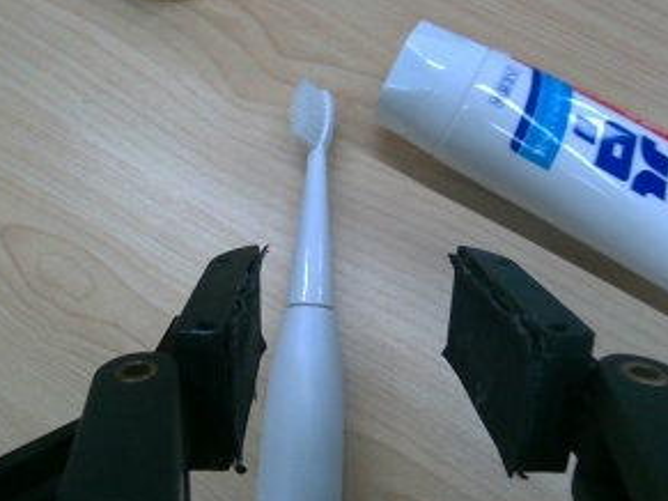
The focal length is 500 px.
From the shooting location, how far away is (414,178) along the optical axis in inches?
7.40

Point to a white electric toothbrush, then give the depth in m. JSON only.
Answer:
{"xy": [306, 357], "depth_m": 0.148}

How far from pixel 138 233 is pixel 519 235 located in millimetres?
138

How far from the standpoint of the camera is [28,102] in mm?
198

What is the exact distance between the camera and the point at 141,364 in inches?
2.70

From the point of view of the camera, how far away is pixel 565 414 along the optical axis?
7.2 centimetres

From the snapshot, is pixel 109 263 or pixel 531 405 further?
pixel 109 263

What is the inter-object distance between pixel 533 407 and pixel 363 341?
0.100m

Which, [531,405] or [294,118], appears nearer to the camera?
[531,405]

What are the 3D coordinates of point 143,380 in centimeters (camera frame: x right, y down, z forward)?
(-2.5, 1.7, 6.5)

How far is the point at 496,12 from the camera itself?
21.1 centimetres

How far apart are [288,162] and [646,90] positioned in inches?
5.65

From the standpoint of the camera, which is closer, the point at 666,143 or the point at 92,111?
the point at 666,143

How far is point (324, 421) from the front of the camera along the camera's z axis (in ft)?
0.468

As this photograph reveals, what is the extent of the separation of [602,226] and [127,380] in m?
0.149

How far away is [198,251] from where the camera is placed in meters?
0.179

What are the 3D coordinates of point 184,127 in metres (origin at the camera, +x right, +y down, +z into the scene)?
(-0.059, -0.048, 0.194)

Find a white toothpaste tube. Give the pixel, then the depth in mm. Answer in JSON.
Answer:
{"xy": [609, 185], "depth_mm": 155}

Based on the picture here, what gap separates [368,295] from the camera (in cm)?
17.5
